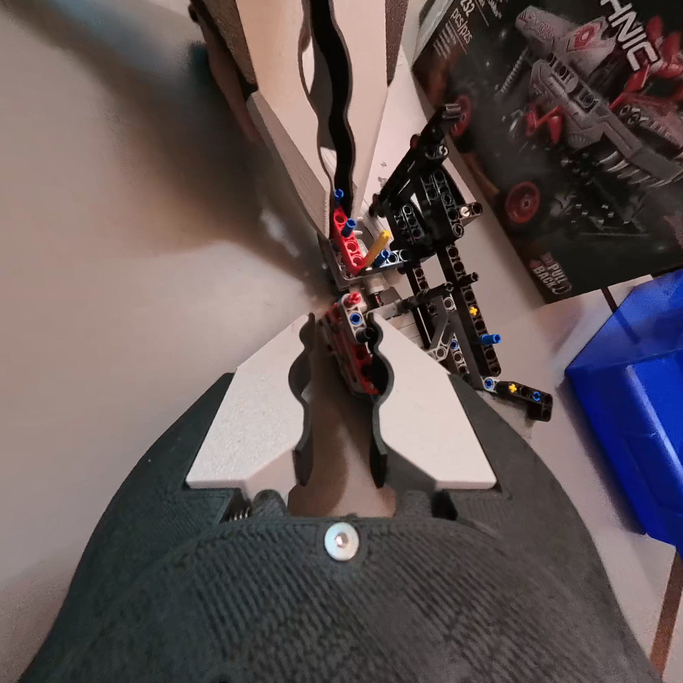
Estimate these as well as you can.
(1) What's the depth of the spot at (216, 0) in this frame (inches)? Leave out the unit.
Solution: 3.7
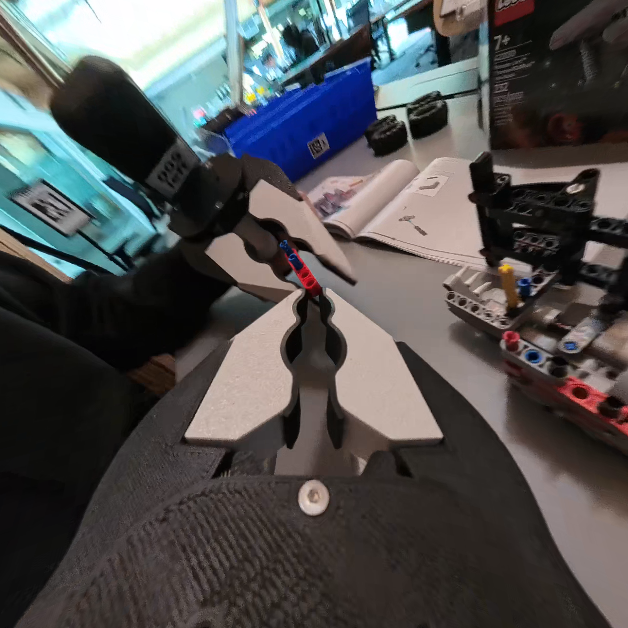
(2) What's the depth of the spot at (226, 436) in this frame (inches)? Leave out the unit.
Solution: 2.5
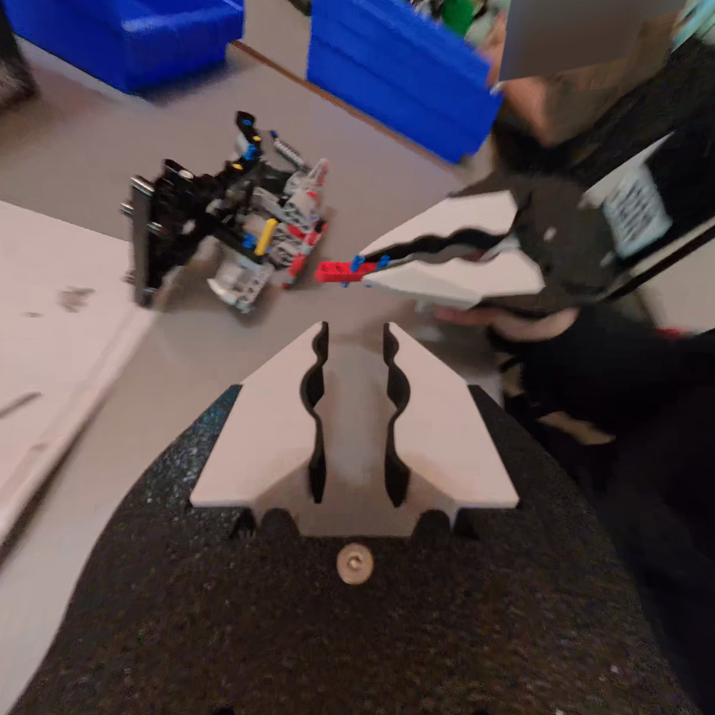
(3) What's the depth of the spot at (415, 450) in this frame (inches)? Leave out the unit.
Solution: 2.9
